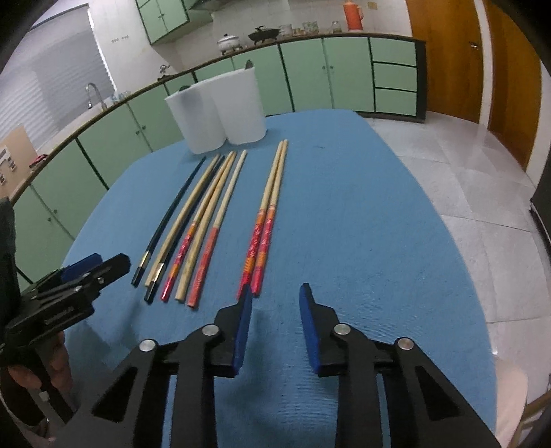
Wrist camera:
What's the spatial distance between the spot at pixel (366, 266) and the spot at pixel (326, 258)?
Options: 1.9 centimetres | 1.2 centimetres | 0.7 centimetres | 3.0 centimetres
3.0 centimetres
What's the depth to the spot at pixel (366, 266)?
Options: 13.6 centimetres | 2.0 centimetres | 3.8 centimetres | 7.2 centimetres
13.6 centimetres
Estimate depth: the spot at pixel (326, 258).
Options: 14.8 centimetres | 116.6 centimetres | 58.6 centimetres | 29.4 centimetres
14.8 centimetres
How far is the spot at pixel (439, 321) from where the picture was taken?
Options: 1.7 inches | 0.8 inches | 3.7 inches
3.7 inches
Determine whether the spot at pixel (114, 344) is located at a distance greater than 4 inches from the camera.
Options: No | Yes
Yes
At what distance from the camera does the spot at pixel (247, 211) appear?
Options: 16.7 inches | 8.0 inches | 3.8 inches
8.0 inches
